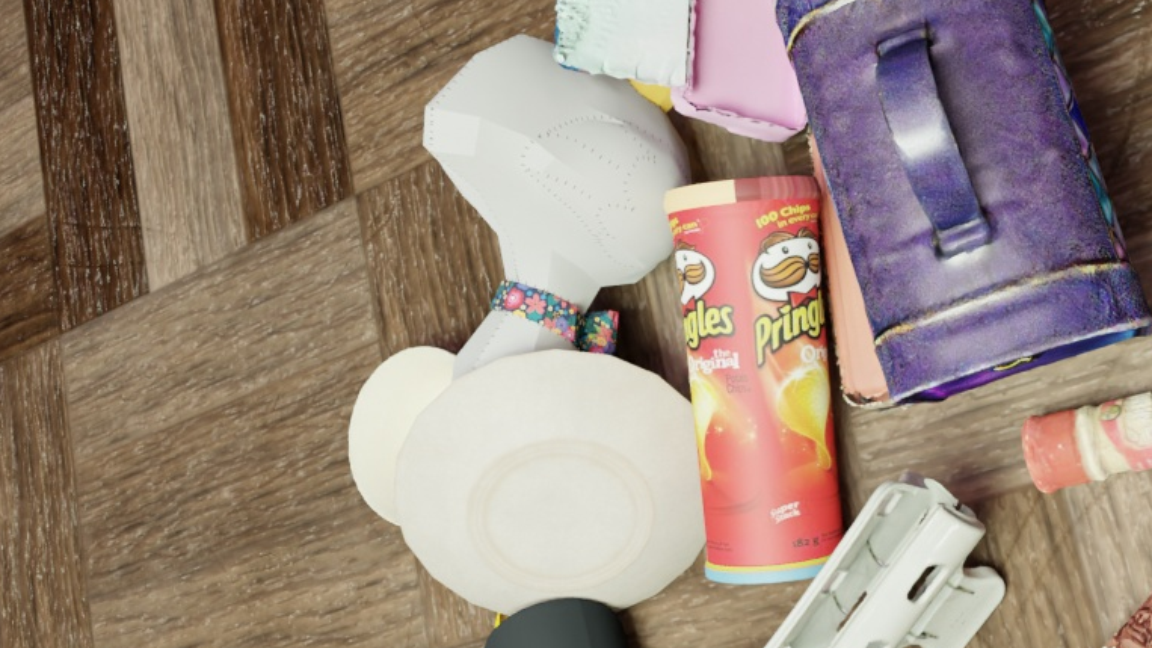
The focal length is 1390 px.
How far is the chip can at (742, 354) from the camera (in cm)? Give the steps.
Edge pixels: (739, 179), (778, 582)
True span parallel to the image plane ≈ 22.4 cm
Span in pixels = sqrt((778 - 739)^2 + (582 - 179)^2) = 405 px
Depth = focal length * true span / span in pixels = 1390 * 22.4 / 405 = 76.9 cm
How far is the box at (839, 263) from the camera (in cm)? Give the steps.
Edge pixels: (808, 132), (889, 406)
True span parallel to the image plane ≈ 16.3 cm
Span in pixels = sqrt((889 - 808)^2 + (406 - 132)^2) = 286 px
Depth = focal length * true span / span in pixels = 1390 * 16.3 / 286 = 79.2 cm
